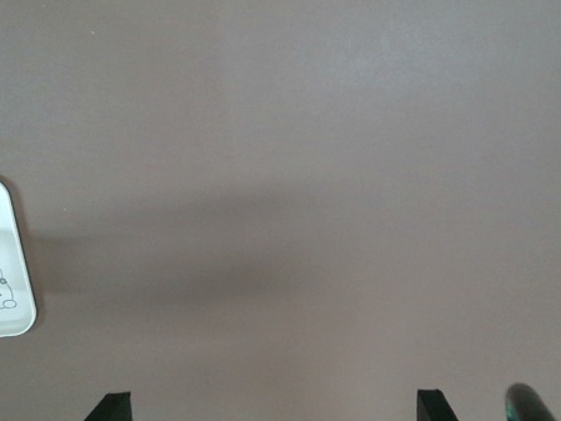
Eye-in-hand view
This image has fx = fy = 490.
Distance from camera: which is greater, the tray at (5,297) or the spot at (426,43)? the tray at (5,297)
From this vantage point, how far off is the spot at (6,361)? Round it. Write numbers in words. twenty-seven inches
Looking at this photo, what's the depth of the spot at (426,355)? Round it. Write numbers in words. twenty-five inches
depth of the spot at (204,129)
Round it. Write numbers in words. twenty-four inches
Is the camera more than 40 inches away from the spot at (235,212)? no
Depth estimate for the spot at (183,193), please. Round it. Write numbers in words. twenty-four inches
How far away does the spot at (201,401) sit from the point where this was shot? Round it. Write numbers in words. twenty-six inches
